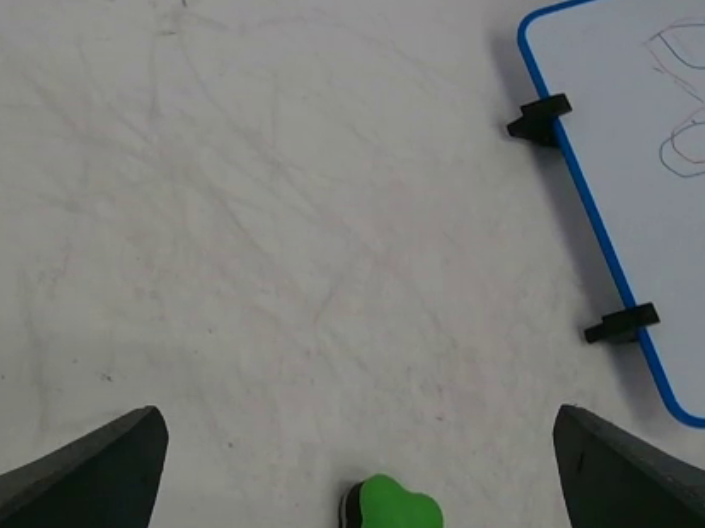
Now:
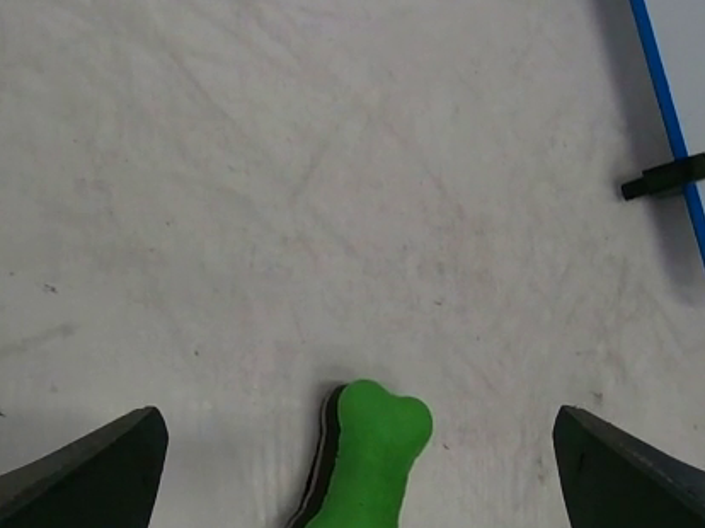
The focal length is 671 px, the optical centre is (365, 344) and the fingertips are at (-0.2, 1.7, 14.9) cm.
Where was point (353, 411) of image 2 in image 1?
[373, 501]
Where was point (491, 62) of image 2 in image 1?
[471, 227]
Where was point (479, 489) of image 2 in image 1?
out of view
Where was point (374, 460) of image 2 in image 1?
out of view
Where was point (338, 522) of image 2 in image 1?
out of view
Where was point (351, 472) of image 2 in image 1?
out of view
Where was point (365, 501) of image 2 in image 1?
out of view
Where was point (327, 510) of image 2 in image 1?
out of view
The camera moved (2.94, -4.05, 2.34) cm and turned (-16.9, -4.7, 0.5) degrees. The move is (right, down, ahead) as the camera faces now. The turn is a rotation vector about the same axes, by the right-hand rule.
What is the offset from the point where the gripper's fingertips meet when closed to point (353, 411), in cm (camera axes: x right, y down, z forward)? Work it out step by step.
Same point in image 1: (373, 501)
Lens distortion: small
Corrected for the turn = (373, 501) rotated by (16.9, 4.7, -0.5) degrees = (428, 300)
Shift in y = 300 − 411 = -111 px
Pixels from centre = 300 − 344 = -44 px
Depth = (focal length × move down − pixels from centre × move ahead) ÷ shift = (671 × (-4.05) − (-44) × 2.34) ÷ (-111) = (-2717.55 − (-102.96)) ÷ (-111) = -2614.59 ÷ (-111) = 23.6 cm
Right of the camera = (x − centre x) × depth ÷ focal length = (353 − 365) × 23.6 ÷ 671 = -0.4 cm
Down from the camera = (y − centre y) × depth ÷ focal length = (411 − 344) × 23.6 ÷ 671 = 2.4 cm
Offset = (right, down, depth) − fingertips = (-0.4, 2.4, 23.6) − (-0.2, 1.7, 14.9) = (-0.2, 0.7, 8.7) cm
Would closing now pinch that exact spot? no
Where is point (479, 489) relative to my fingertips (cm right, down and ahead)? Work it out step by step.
Same point in image 1: out of view, so can't triangulate
Estimated depth ≈ 27.9 cm
Right of the camera = (x − centre x) × depth ÷ focal length = (479 − 365) × 27.9 ÷ 671 = 4.7 cm
Down from the camera = (y − centre y) × depth ÷ focal length = (489 − 344) × 27.9 ÷ 671 = 6.0 cm
Offset = (right, down, depth) − fingertips = (4.7, 6.0, 27.9) − (-0.2, 1.7, 14.9) = (4.9, 4.3, 13.0) cm
Would closing now pinch that exact spot? no
